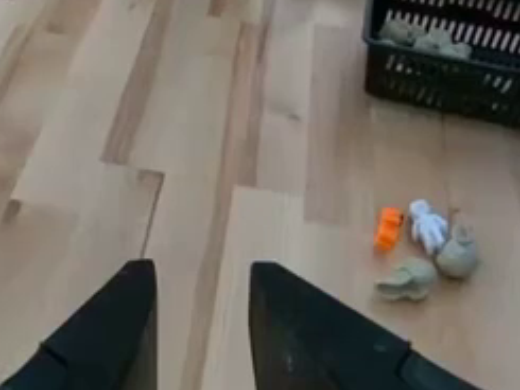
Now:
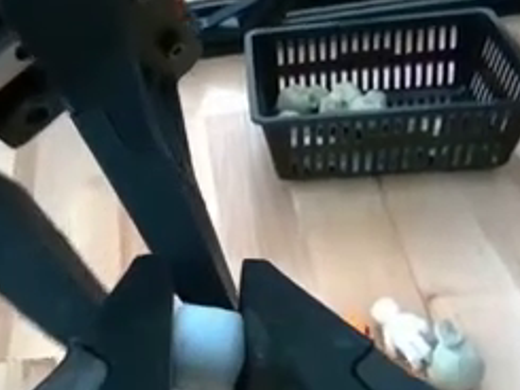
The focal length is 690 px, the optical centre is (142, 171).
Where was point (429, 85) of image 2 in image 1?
[511, 52]
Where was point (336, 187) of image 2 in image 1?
[408, 111]
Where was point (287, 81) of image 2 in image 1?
[394, 14]
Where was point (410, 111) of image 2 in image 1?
[489, 68]
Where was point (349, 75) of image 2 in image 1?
[447, 24]
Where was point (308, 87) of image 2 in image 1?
[410, 24]
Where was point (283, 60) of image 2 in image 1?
out of view
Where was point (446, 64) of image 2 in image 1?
out of view
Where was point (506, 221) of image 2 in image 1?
out of view
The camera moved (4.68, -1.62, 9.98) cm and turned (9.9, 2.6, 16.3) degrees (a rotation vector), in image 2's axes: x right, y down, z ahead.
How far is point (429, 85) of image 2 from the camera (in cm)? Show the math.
Same point in image 1: (511, 52)
Lens distortion: small
Corrected for the turn = (511, 52) rotated by (-9.9, -2.6, -16.3) degrees = (434, 83)
Parallax in x = 434 − 429 = 5 px, too small to triangulate
Estimated depth ≈ 45.4 cm
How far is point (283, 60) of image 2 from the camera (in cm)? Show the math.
Same point in image 1: out of view, so can't triangulate
Estimated depth ≈ 46.2 cm
